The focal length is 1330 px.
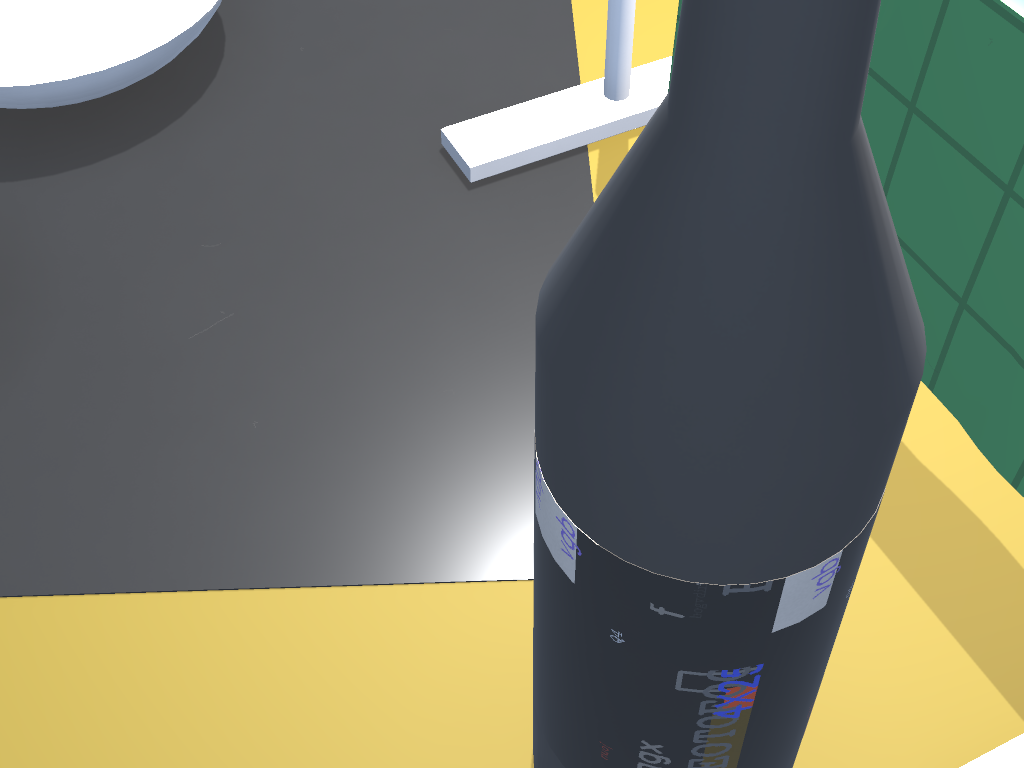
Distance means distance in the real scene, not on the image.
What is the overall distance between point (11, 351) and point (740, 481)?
0.361 metres

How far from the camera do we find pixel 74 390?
49.9 centimetres

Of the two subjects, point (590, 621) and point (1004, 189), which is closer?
point (590, 621)

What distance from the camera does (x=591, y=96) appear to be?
23.51 inches

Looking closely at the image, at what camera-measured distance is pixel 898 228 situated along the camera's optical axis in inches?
16.55

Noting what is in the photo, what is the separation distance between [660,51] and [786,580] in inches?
16.74

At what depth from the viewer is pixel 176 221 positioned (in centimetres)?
56.2

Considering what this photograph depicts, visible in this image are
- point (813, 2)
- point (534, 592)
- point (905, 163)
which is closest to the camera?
point (813, 2)

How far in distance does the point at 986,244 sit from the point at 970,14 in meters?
0.065

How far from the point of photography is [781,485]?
24.1cm

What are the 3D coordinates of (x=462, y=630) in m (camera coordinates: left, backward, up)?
(0.016, -0.430, -0.079)

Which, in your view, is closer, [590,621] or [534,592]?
[590,621]

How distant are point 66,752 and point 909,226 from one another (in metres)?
0.304

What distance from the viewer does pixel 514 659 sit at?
0.423 m

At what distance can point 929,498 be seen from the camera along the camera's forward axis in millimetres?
463

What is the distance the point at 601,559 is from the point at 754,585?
31 millimetres

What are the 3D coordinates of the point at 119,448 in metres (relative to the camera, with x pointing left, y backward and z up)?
(0.141, -0.480, -0.023)

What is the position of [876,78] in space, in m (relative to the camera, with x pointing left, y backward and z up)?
(-0.111, -0.408, 0.093)

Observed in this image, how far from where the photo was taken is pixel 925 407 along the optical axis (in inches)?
19.33

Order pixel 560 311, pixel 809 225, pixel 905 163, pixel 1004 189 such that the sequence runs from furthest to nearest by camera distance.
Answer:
pixel 905 163 > pixel 1004 189 > pixel 560 311 > pixel 809 225

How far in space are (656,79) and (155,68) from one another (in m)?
0.224

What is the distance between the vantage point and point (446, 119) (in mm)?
607
